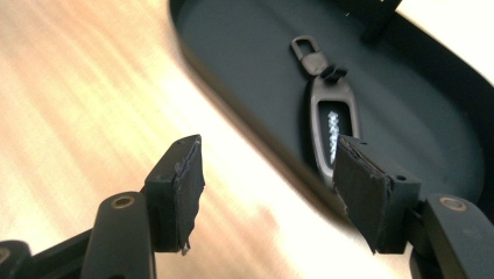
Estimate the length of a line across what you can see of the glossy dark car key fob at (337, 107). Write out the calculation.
Physical size ~ 3.5 cm
Edges: (310, 113), (356, 103)
Size in the image = sqrt((356 - 310)**2 + (113 - 103)**2) = 47 px
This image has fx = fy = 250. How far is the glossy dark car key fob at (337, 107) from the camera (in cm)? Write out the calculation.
Distance = focal length * physical size / size in the image = 250 * 3.5 / 47 = 18.6 cm
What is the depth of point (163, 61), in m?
0.210
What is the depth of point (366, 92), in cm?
21.0
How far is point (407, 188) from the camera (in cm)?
6.8
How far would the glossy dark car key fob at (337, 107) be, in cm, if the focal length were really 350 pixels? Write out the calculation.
Distance = focal length * physical size / size in the image = 350 * 3.5 / 47 = 26.1 cm
